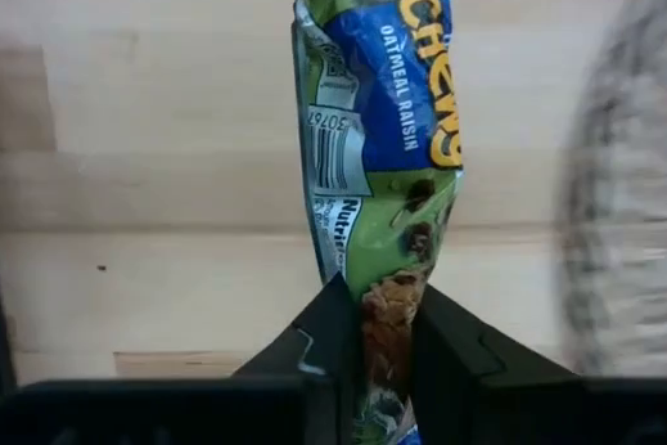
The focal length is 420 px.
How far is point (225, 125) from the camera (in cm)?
16.1
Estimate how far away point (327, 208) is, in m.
0.09
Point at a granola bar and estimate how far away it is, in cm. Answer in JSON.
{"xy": [382, 135], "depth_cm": 8.3}
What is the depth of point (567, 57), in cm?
15.6
